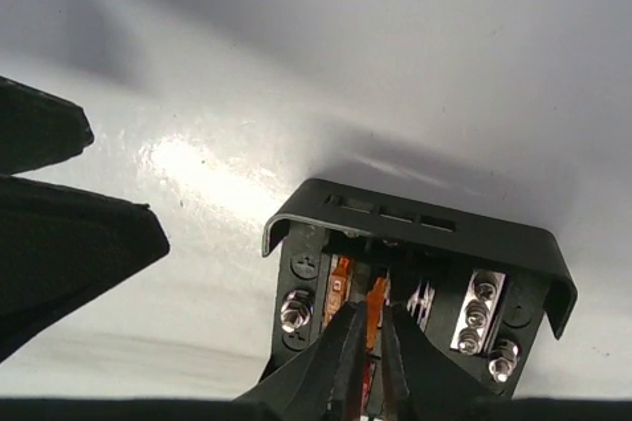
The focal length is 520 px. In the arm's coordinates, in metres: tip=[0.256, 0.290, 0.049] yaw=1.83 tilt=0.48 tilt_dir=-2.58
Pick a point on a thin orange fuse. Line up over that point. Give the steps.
Thin orange fuse: at (378, 295)
Going straight down, the gripper lands at: (365, 306)
Error right in the picture ~ 0.003 m
Error up in the picture ~ 0.003 m
Picture right, in the arm's axes = (cos(yaw), sin(yaw)) = (cos(1.83), sin(1.83)) = (-0.256, 0.967)
Picture up, in the arm's axes = (-sin(yaw), cos(yaw)) = (-0.967, -0.256)
Move = error right * picture right + error up * picture up = 0.003 * (-0.256, 0.967) + 0.003 * (-0.967, -0.256) = (-0.004, 0.002) m
Goal = tip + move = (0.256, 0.290) + (-0.004, 0.002) = (0.252, 0.292) m
Length of the move = sqrt((-0.004)**2 + 0.002**2) = 0.004 m
Already lined up (within 0.02 m)? 0.004 < 0.02, so yes
